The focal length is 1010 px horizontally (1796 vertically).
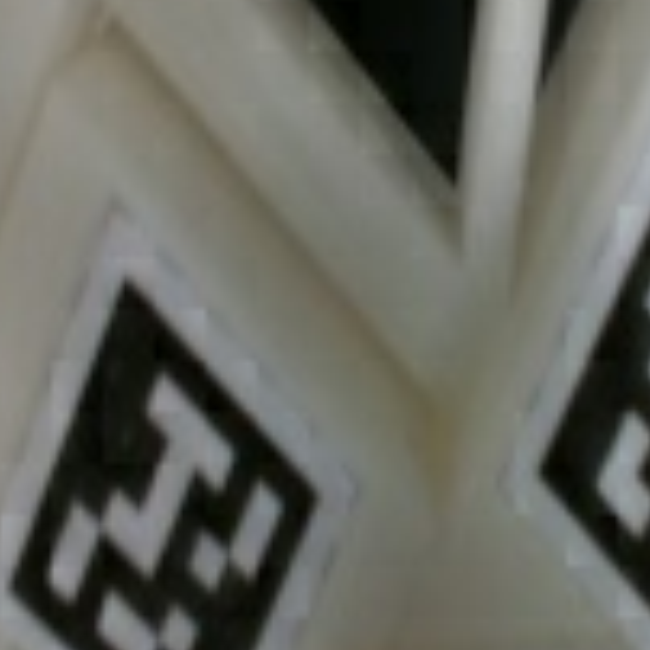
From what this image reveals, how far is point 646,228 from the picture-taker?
0.292 feet

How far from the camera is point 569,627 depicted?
0.095m

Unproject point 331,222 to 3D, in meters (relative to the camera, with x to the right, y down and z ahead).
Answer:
(0.001, -0.006, 0.098)

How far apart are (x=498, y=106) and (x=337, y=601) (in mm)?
30

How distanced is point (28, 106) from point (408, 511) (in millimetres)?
39

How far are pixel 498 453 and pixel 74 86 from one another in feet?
0.138

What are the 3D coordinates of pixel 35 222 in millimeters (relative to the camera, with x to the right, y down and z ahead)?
(-25, -5, 93)

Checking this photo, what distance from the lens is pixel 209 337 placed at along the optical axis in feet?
0.305

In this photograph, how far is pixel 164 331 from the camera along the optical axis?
93 millimetres

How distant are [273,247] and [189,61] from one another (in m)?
0.012

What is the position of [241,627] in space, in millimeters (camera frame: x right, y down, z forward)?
(-8, 16, 97)

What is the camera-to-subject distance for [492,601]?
0.312 feet

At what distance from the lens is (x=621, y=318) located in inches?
3.56

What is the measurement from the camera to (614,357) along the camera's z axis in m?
0.091

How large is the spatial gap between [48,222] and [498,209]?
0.134 feet

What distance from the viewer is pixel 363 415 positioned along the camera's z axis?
94mm

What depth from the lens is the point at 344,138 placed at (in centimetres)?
9.7
